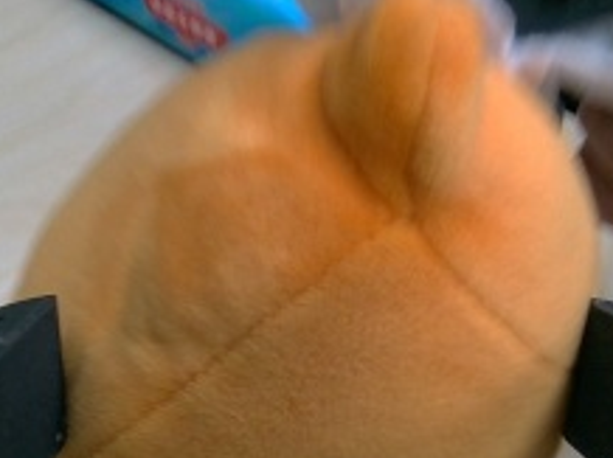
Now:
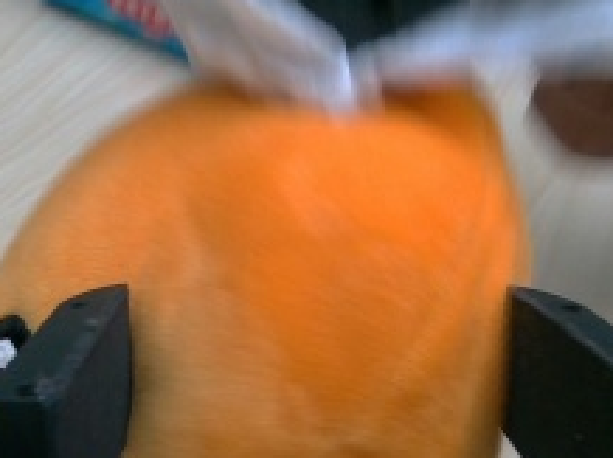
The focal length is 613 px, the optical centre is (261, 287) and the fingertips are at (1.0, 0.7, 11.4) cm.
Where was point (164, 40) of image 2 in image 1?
[192, 51]
